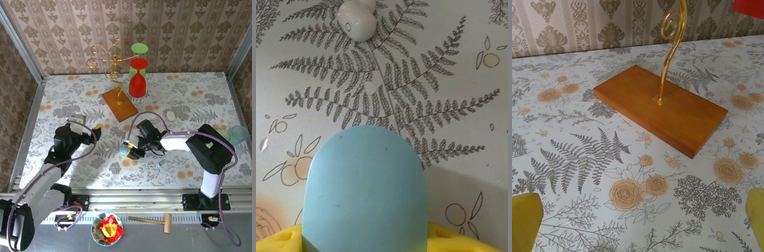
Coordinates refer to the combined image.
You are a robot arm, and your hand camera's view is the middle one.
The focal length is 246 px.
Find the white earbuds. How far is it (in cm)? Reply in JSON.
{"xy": [356, 17], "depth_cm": 11.8}
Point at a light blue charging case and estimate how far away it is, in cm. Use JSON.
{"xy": [364, 201], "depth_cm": 7.4}
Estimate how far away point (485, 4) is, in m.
0.124
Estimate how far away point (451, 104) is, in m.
0.111
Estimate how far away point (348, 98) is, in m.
0.119
